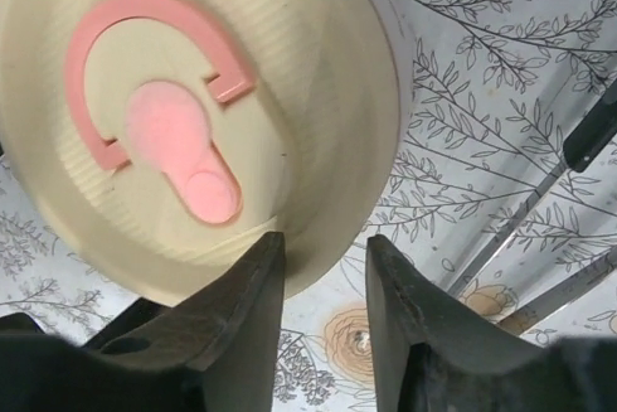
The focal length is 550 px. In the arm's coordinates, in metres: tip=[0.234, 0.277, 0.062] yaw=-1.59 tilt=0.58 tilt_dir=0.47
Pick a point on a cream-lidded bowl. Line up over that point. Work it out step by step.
Cream-lidded bowl: pixel (272, 15)
Where the gripper would land: (324, 245)
Error right in the picture ≈ -0.010 m
Error up in the picture ≈ 0.061 m
Picture right, in the arm's axes = (cos(yaw), sin(yaw)) = (cos(-1.59), sin(-1.59)) = (-0.019, -1.000)
Picture up, in the arm's axes = (-sin(yaw), cos(yaw)) = (1.000, -0.019)
Move = error right × picture right + error up × picture up = -0.010 × (-0.019, -1.000) + 0.061 × (1.000, -0.019) = (0.061, 0.009) m
Goal = tip + move = (0.234, 0.277) + (0.061, 0.009) = (0.295, 0.286) m
Length of the move = √(0.061² + 0.009²) = 0.062 m
Already lined up (within 0.02 m)? 0.062 ≥ 0.02, so no
